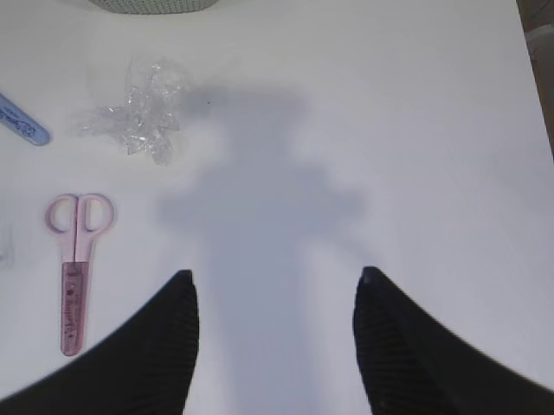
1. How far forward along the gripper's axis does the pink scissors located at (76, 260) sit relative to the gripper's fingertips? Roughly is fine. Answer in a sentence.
Along the gripper's pointing direction, the pink scissors located at (76, 260) lies ahead of the fingertips by 19 cm.
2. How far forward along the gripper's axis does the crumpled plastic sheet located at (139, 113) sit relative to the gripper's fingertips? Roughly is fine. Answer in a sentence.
Along the gripper's pointing direction, the crumpled plastic sheet located at (139, 113) lies ahead of the fingertips by 27 cm.
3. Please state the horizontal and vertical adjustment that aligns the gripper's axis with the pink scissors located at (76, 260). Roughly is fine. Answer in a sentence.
The alignment correction needed for the pink scissors located at (76, 260) in the gripper's frame is 15 cm left and 11 cm down.
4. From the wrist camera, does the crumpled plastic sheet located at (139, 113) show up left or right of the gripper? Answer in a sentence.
To grasp the crumpled plastic sheet located at (139, 113), the jaws have to slide left.
